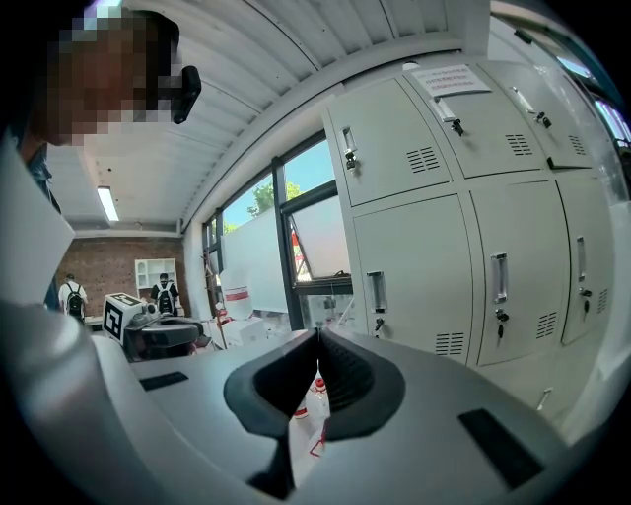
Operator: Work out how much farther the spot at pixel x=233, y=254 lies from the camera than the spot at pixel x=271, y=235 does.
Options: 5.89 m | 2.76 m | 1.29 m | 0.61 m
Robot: 0.61 m
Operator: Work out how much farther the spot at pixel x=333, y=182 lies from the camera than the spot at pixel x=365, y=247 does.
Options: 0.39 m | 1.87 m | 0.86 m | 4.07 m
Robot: 0.86 m
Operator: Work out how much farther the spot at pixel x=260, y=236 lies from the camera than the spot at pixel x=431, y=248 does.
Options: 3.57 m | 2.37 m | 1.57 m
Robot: 1.57 m
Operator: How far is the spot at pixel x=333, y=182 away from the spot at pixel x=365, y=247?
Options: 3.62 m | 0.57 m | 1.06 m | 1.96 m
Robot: 1.06 m
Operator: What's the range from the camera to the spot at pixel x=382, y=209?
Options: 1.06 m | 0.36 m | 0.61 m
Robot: 0.36 m
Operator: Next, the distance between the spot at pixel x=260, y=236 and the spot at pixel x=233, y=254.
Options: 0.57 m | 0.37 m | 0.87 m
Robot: 0.87 m
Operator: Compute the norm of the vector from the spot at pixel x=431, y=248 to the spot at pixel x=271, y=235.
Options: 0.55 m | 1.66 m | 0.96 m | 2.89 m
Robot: 1.66 m
